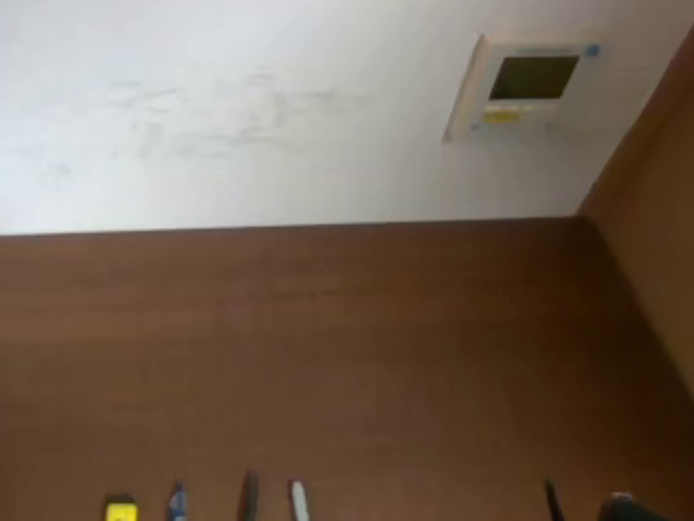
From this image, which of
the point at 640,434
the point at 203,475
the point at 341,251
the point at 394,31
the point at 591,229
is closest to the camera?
the point at 203,475

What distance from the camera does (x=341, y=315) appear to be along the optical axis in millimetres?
794

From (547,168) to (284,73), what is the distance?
358 mm

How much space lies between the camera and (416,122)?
78.8 centimetres

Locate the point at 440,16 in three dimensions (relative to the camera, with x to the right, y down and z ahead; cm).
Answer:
(8.5, -22.9, 69.3)

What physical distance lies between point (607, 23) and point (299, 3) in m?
0.31

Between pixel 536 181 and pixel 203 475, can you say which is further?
pixel 536 181

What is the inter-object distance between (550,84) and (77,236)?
0.54 metres

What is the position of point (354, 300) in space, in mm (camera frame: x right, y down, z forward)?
(6, 45, 812)

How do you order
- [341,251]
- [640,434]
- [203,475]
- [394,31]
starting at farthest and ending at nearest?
[341,251], [640,434], [394,31], [203,475]

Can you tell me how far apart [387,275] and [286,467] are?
0.27 m

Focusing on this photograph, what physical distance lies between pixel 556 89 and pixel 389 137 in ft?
0.58

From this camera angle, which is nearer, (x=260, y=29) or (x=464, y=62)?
(x=260, y=29)

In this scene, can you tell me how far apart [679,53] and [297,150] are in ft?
1.33

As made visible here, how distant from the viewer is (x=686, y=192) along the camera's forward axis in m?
0.82

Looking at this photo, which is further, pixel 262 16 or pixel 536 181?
pixel 536 181

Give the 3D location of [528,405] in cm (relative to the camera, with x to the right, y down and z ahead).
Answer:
(18.2, 14.9, 76.5)

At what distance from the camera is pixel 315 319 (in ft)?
2.57

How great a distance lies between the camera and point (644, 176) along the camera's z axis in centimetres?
88.6

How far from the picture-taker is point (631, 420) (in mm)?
778

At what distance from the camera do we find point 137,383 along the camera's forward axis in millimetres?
690

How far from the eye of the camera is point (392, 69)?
726 mm

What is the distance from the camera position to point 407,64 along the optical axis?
0.73 meters
